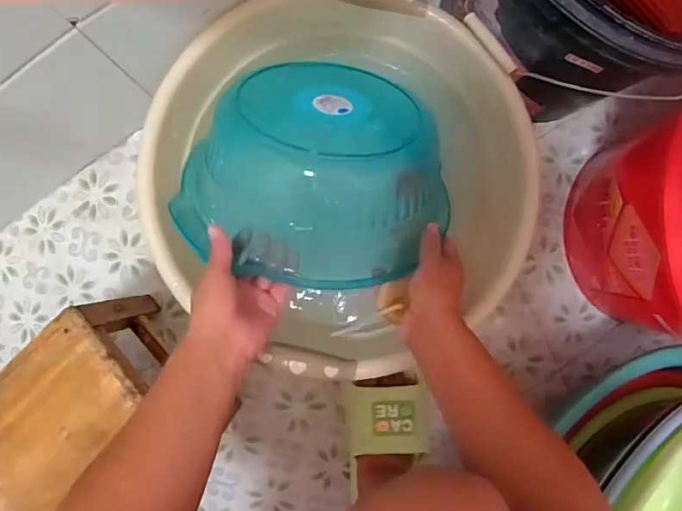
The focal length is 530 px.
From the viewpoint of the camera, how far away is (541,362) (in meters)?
0.71

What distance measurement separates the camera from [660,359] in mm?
543

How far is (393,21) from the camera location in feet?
1.96

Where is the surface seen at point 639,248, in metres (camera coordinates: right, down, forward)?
(0.318, -0.006, 0.495)

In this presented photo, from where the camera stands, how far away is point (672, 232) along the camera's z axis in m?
0.41

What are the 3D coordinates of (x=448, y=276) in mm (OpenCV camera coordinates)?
(99, 20, 480)

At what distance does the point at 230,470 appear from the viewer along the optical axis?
0.71 meters

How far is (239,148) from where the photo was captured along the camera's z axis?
487 millimetres

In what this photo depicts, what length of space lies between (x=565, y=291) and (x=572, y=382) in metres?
0.13

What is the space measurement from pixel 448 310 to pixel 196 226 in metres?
0.25

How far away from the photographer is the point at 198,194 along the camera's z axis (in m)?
0.52

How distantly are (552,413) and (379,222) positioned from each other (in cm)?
39.8

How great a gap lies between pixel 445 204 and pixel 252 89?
241mm

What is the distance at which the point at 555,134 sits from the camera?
28.60 inches

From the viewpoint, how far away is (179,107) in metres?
0.54

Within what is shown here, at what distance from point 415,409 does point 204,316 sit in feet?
1.13

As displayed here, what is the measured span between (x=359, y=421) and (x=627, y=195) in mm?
420

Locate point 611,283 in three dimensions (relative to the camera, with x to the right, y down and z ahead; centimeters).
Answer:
(33.6, 3.6, 59.3)
